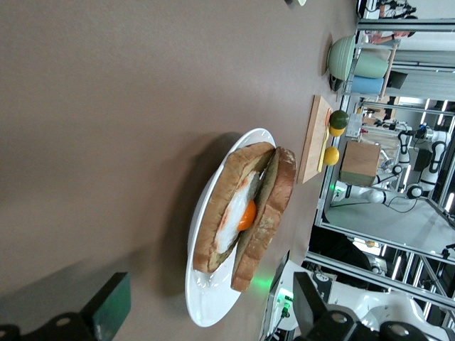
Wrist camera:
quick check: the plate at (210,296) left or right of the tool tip left
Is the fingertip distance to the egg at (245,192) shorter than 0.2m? yes
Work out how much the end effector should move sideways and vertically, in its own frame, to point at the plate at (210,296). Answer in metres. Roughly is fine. left 0.01m; down 0.09m
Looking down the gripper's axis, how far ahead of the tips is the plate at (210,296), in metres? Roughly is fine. 0.14m
